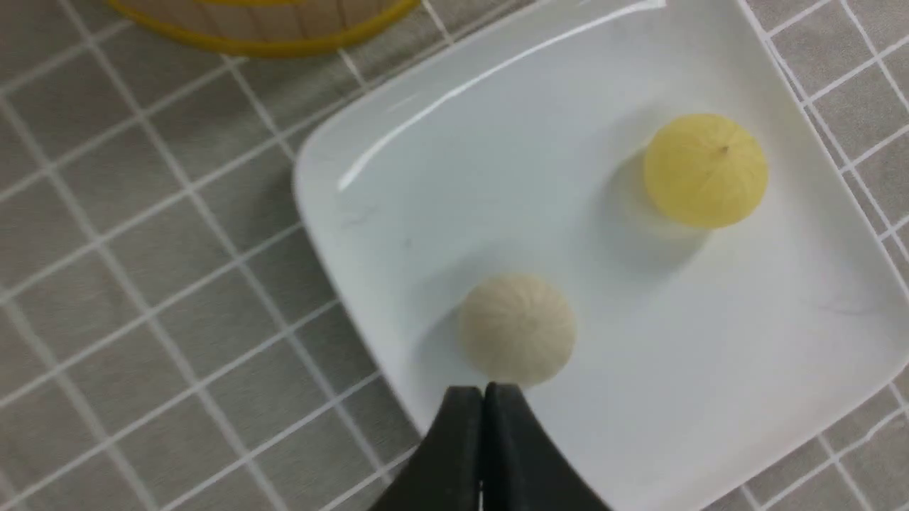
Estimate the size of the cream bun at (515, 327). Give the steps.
True size ≈ 5.7 cm
Edges: (477, 285), (557, 373)
Size in pixels = √((557 - 477)² + (373 - 285)²) = 119 px
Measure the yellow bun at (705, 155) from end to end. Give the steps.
True size ≈ 5.4 cm
Edges: (705, 113), (705, 228)
Size in pixels = 228 - 113 = 115 px
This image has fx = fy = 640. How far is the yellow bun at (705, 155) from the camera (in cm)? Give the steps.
Distance = focal length × true size / size in pixels = 640 × 5.4 / 115 = 30.1 cm
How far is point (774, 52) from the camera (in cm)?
34.0
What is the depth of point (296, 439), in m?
0.300
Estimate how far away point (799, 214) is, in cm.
33.0
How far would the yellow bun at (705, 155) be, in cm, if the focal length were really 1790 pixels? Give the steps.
Distance = focal length × true size / size in pixels = 1790 × 5.4 / 115 = 84.1 cm
